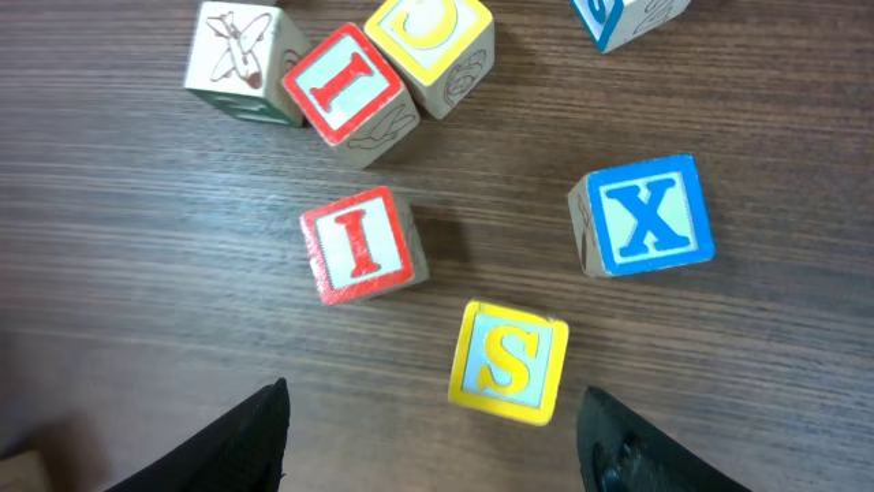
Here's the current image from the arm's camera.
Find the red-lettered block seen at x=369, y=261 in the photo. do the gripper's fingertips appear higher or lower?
In the photo, the gripper's fingertips appear lower than the red-lettered block seen at x=369, y=261.
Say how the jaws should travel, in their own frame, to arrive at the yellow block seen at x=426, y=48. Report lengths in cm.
It's 0.2cm left, 7.0cm up and 7.4cm forward.
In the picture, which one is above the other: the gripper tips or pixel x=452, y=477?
The gripper tips appear above pixel x=452, y=477 in the picture.
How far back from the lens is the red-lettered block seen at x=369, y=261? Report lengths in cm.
Around 13.2cm.
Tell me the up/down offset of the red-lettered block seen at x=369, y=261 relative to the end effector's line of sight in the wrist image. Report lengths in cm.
Shift 1.2cm up to line up.
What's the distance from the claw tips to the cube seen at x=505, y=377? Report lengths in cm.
About 3.7cm.
